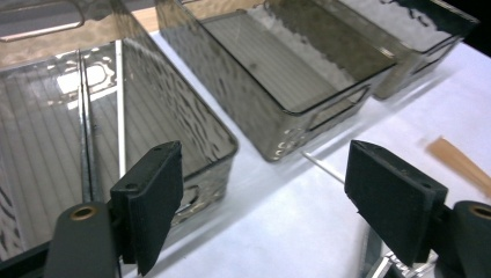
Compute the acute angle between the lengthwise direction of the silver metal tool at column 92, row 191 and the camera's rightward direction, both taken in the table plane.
approximately 68 deg

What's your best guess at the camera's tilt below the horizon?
approximately 54 deg

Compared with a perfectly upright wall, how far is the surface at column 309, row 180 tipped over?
approximately 90 deg

